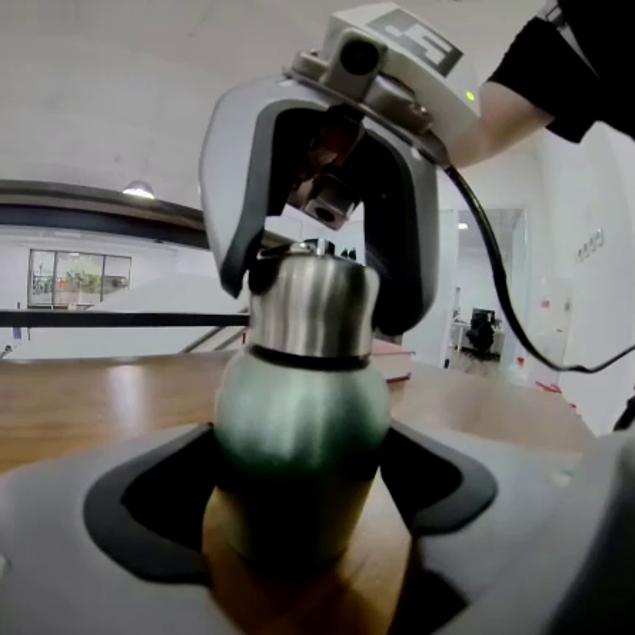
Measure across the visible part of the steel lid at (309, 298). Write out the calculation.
Real size ≈ 5.1 cm
Edges: (250, 291), (373, 306)
Size in the image = √((373 - 250)² + (306 - 291)²) = 124 px
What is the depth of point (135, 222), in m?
0.33
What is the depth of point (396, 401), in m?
0.27
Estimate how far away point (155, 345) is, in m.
1.57
